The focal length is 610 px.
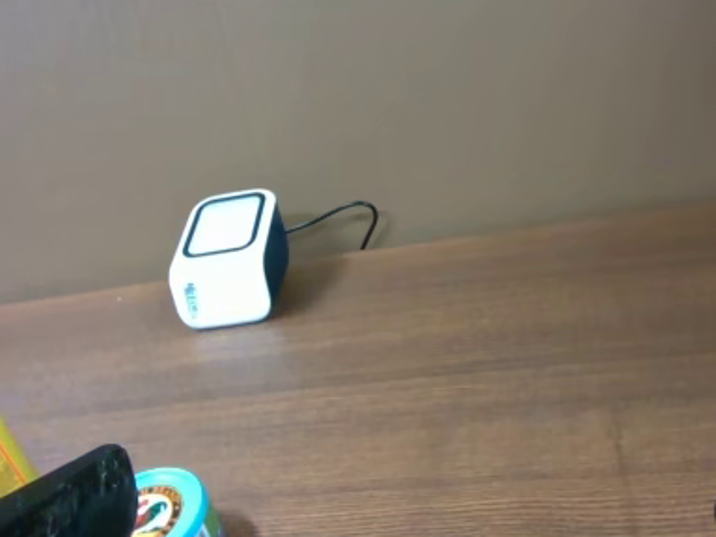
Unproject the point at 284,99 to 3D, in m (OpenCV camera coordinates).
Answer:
(-0.071, -0.167, 0.607)

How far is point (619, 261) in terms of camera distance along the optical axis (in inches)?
19.65

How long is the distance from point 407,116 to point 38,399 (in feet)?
1.338

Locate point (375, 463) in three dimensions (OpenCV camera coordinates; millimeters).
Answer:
(12, 116, 363)

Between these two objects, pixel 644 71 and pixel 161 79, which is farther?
pixel 161 79

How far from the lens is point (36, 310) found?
2.331 ft

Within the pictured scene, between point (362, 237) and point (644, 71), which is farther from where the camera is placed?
point (362, 237)

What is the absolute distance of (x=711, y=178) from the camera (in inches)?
22.21

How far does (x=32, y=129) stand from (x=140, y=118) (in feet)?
0.397

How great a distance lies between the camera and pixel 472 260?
56.7cm

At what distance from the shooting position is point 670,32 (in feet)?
1.684

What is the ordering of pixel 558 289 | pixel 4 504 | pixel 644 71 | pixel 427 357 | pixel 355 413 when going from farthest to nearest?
pixel 644 71 > pixel 558 289 > pixel 427 357 > pixel 355 413 > pixel 4 504

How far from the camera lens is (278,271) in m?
0.584

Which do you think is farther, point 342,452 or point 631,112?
point 631,112

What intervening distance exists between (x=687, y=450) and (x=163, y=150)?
55.8 centimetres

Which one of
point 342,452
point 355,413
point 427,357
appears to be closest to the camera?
point 342,452

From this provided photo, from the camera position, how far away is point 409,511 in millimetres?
326

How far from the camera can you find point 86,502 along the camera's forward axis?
0.087 meters

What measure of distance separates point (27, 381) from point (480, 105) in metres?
0.481

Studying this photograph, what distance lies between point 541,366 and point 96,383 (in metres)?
0.366

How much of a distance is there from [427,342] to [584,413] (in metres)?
0.139

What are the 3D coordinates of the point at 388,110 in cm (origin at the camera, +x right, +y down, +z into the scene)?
(3.2, -15.5, 59.3)

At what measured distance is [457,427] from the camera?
0.373 m
